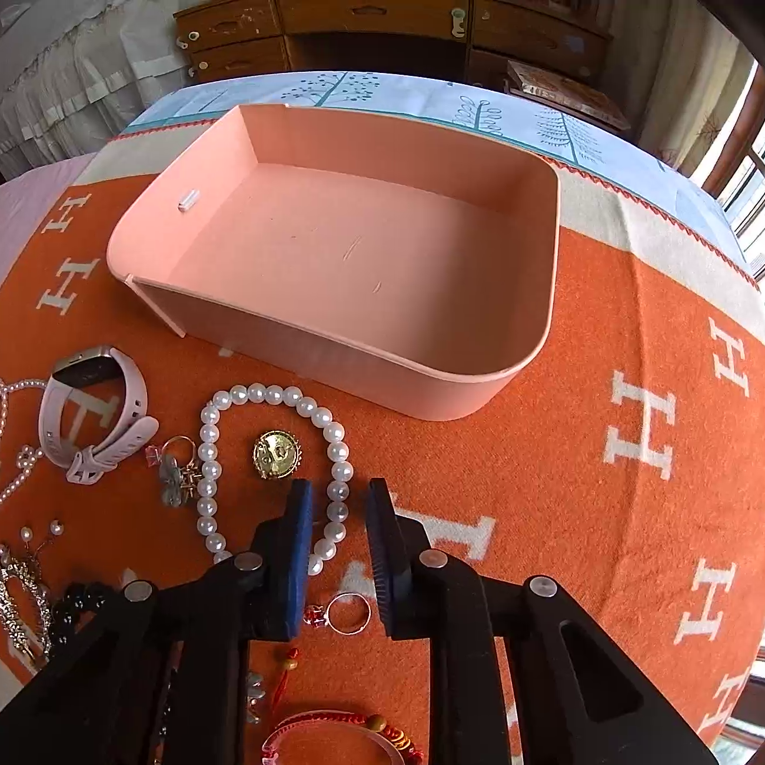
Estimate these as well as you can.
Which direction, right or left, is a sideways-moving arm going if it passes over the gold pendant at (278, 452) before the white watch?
left

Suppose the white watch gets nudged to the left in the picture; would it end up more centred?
no

